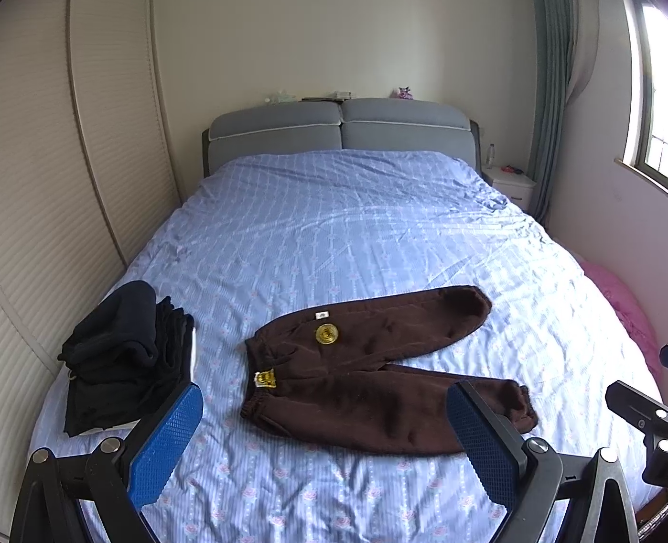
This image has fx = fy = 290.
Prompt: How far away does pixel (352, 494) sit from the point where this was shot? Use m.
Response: It's about 0.360 meters away.

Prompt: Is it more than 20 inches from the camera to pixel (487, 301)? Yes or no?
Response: yes

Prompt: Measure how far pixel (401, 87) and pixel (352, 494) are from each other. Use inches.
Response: roughly 89.8 inches

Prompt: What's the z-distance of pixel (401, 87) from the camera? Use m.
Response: 1.807 meters, roughly.

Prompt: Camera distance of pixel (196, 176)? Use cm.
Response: 215.5 centimeters from the camera.

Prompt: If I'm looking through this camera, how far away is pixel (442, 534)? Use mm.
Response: The depth is 293 millimeters.

